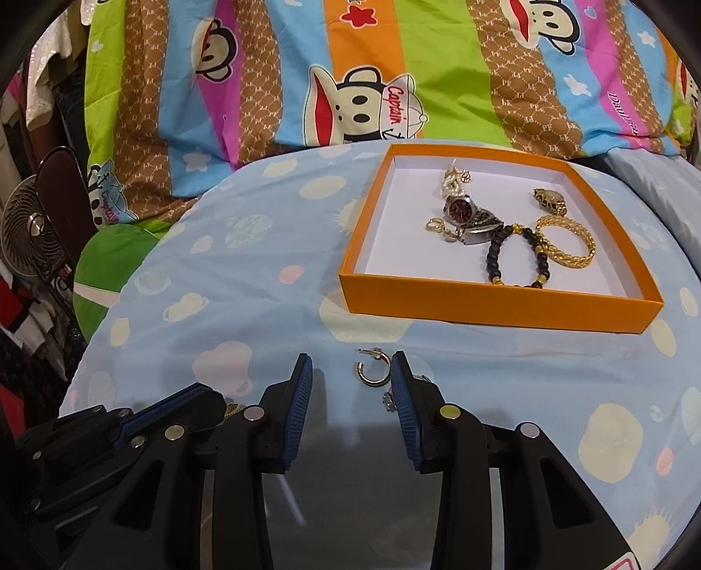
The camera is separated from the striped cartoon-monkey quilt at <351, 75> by 13.9 inches.
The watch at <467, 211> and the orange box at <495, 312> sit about 3.8 inches from each other.
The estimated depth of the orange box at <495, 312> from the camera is 4.9 inches.
